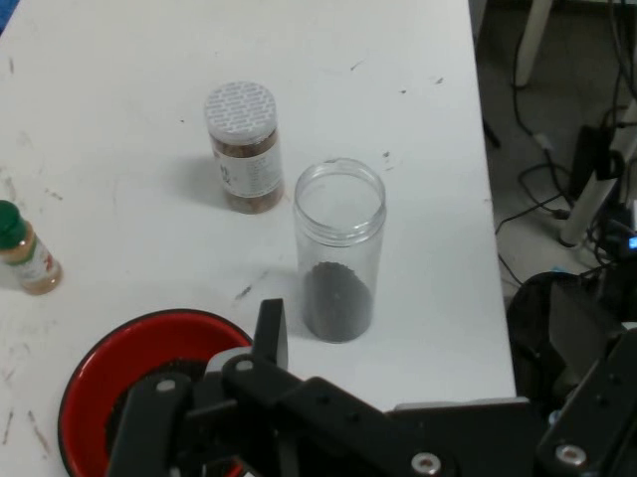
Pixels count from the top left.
Query: Do you think the bowl near [95, 373] or point [591, 77] is closer to the camera?
Result: The bowl near [95, 373], I think.
Query: Which is closer to the camera if you compare point [431, 207] and point [344, 55]?
Result: Point [431, 207], by the look of it.
Query: Estimate the camera's range to point [44, 143]. A rough figure will do.
Result: Around 26 inches.
Query: How far away from the viewer does point [578, 116] sit? A rough figure will do.
Result: Point [578, 116] sits about 56 inches away.
Query: Is point [587, 443] out past 2 inches from the camera? Yes or no?
Result: yes
Query: How far into the scene is point [186, 89], counting from the camera? A rough figure will do.
Result: Roughly 28 inches from the viewpoint.
